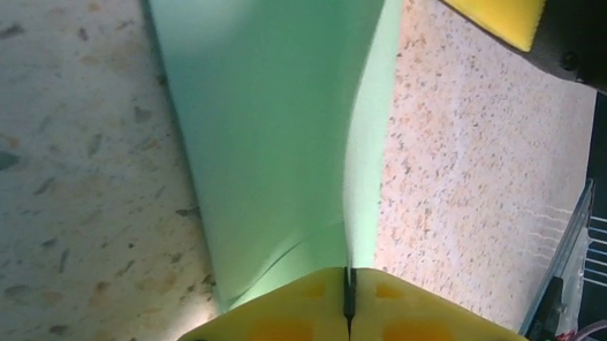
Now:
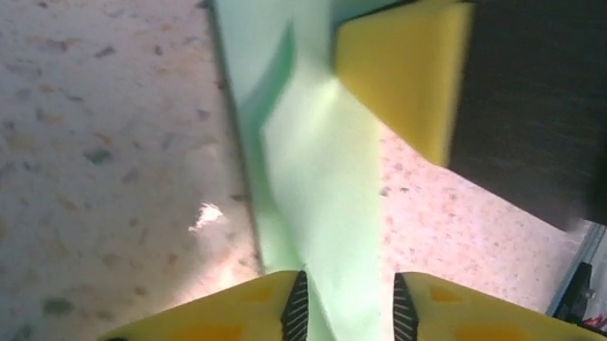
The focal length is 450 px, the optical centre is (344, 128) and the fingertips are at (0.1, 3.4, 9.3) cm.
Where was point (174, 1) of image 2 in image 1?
out of view
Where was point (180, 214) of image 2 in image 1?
[112, 233]
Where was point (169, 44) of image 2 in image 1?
[98, 27]
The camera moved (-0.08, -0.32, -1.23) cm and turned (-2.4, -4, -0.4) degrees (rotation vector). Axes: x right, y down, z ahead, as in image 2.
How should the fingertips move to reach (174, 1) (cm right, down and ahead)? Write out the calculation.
In image 1: out of view, so can't triangulate
Depth by eye ≈ 8.2 cm
Right of the camera = (x - centre x) * depth / focal length = (174 - 344) * 8.2 / 450 = -3.1 cm
Down from the camera = (y - centre y) * depth / focal length = (1 - 128) * 8.2 / 450 = -2.3 cm
Offset = (right, down, depth) - fingertips = (-3.1, -2.3, 8.2) - (0.1, 3.4, 9.3) = (-3.2, -5.7, -1.1) cm
Between the fingers? no
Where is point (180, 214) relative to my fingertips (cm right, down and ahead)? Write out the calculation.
In image 1: (112, 233)
Lens distortion: small
Corrected for the turn = (112, 233) rotated by (2.4, 4, 0.4) degrees = (152, 209)
Shift in x = 152 - 180 = -28 px
Pixels from centre = 152 - 344 = -192 px
Depth = (focal length * move right - pixels from centre * move ahead) / shift = (450 * (-0.08) - (-192) * (-1.23)) / (-28) = (-36 - 236.16) / (-28) = -272.16 / (-28) = 9.7 cm
Right of the camera = (x - centre x) * depth / focal length = (180 - 344) * 9.7 / 450 = -3.5 cm
Down from the camera = (y - centre y) * depth / focal length = (214 - 128) * 9.7 / 450 = 1.9 cm
Offset = (right, down, depth) - fingertips = (-3.5, 1.9, 9.7) - (0.1, 3.4, 9.3) = (-3.6, -1.5, 0.4) cm
Between the fingers? maybe
